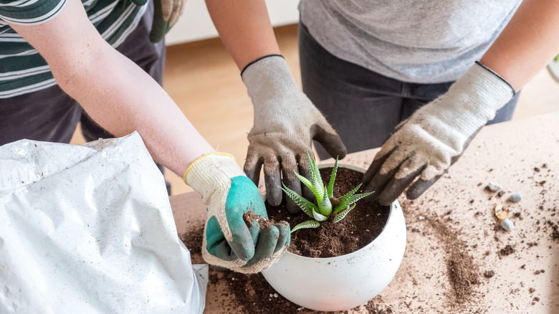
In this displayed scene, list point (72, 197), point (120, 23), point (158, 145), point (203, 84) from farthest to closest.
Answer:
point (203, 84) → point (120, 23) → point (158, 145) → point (72, 197)

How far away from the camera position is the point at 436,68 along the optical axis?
98 cm

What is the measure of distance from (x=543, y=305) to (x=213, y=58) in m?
2.33

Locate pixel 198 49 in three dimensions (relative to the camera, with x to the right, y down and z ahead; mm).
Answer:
(-521, -691, 2773)

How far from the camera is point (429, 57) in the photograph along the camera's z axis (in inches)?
37.4

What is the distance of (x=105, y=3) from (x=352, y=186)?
654 millimetres

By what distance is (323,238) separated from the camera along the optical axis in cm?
67

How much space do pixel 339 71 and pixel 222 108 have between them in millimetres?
1356

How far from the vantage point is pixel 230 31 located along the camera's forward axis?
93 cm

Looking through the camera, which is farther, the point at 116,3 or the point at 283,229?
the point at 116,3

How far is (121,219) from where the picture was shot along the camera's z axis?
562 mm

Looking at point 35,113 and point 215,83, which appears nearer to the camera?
point 35,113

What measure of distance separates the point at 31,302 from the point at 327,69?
826 mm

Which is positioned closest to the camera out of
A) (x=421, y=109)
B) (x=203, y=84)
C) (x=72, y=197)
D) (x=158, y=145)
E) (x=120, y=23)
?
(x=72, y=197)

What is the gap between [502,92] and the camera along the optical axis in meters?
0.78

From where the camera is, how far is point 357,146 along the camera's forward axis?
123cm

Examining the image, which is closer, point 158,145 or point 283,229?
point 283,229

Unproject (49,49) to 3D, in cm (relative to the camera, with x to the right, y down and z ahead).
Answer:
(-36, -17, 67)

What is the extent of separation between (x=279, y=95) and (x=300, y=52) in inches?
14.4

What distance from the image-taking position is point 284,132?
824 millimetres

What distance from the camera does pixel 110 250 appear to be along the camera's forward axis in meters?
0.55

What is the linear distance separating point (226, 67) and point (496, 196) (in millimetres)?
2017

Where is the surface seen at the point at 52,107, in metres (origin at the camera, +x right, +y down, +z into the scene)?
(-0.58, -0.13, 1.10)
